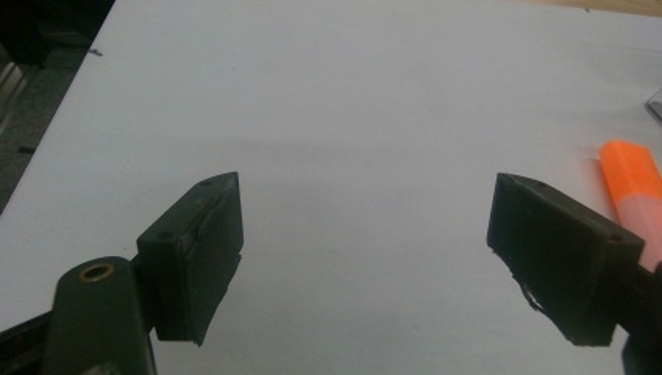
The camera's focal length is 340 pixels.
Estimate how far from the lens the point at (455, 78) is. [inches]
9.1 inches
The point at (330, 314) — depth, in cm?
12.9 centimeters
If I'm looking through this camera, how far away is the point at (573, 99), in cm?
24.0 centimeters
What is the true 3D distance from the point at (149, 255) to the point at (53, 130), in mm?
140 millimeters
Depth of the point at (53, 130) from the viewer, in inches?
6.2 inches
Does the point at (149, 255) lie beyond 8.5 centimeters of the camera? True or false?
False
